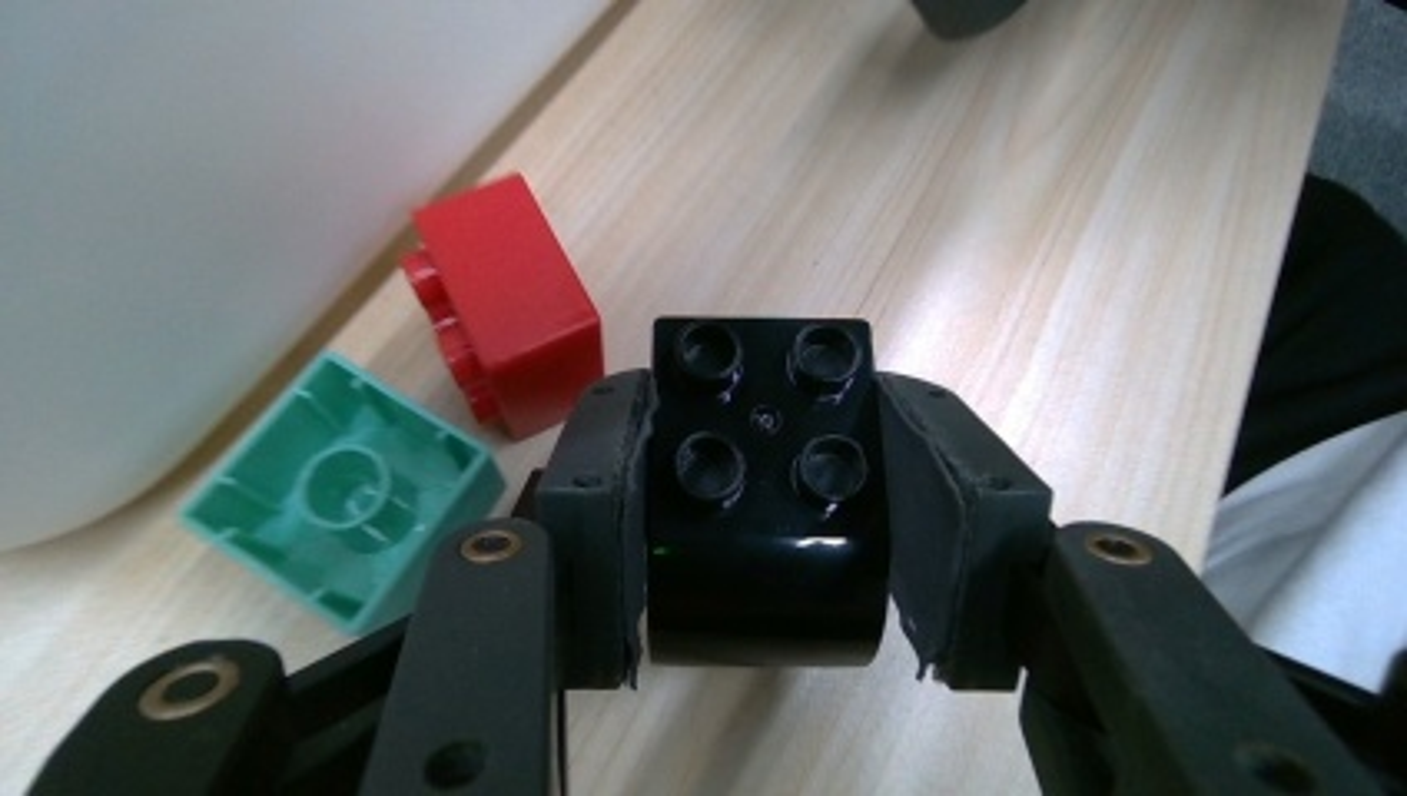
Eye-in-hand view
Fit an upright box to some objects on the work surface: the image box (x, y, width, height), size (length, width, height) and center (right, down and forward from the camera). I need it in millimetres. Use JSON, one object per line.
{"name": "black plastic object", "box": [879, 375, 173, 315], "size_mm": [43, 11, 54], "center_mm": [30, 19, 105]}

